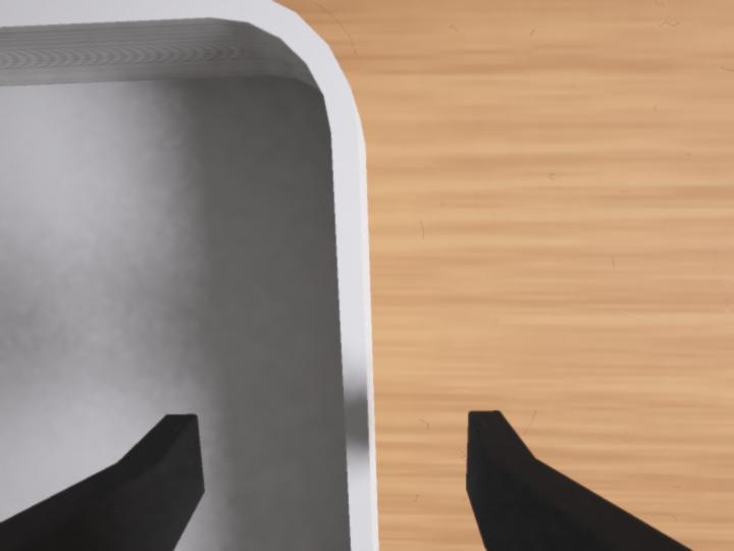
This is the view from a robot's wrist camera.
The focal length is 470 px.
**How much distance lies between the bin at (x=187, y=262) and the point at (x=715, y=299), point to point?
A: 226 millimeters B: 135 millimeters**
A

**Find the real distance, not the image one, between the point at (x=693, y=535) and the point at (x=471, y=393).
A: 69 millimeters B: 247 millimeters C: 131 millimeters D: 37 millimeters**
C

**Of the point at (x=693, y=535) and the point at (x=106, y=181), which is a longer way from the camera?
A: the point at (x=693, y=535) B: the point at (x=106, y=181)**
A

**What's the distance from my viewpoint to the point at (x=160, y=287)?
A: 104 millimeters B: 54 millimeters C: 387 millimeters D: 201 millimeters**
D

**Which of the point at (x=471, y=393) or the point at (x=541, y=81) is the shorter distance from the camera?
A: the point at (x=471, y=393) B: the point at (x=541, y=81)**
B

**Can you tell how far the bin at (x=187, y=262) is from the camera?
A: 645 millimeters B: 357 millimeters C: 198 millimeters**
C

